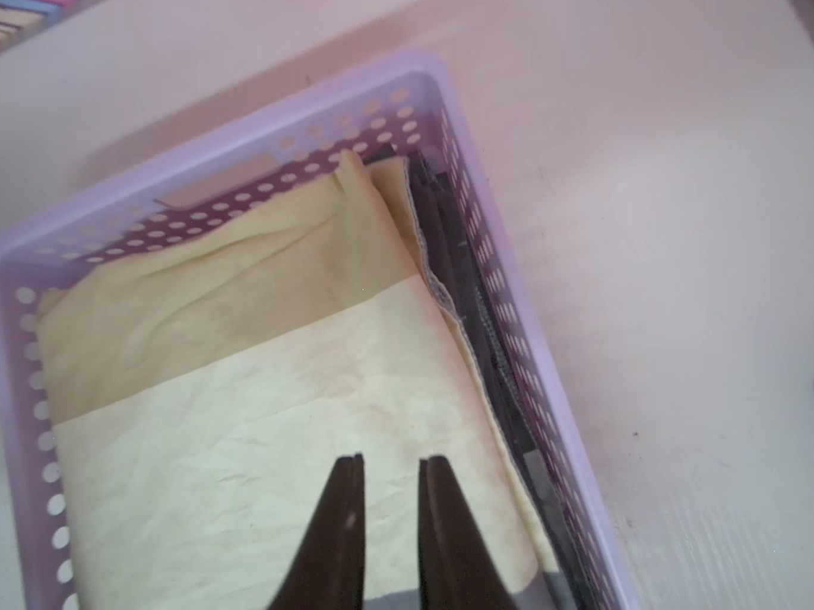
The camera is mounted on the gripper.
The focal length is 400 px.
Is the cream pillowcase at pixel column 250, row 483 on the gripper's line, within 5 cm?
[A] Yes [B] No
[B] No
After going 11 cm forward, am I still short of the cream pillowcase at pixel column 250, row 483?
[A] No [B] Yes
[A] No
